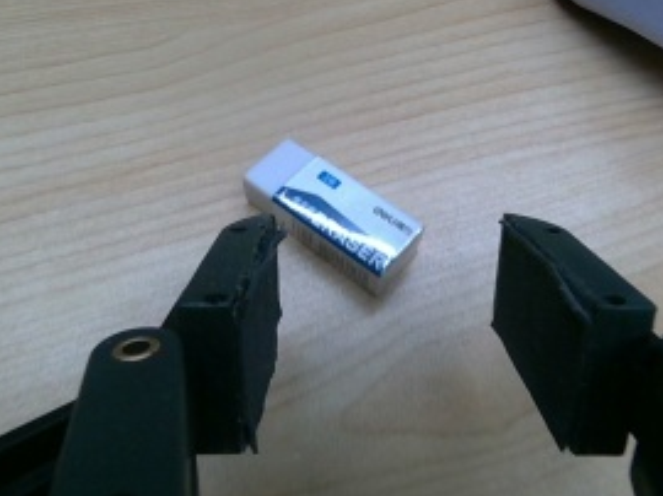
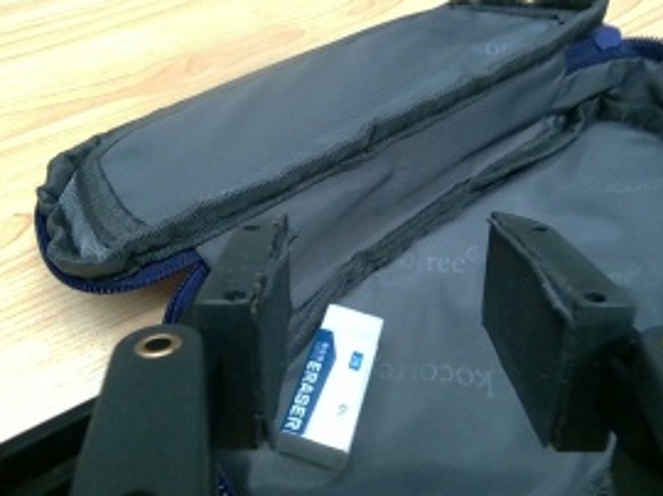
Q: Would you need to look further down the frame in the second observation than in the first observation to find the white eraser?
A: yes
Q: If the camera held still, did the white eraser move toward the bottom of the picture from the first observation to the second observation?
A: yes
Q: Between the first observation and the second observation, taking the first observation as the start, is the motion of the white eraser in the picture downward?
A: yes
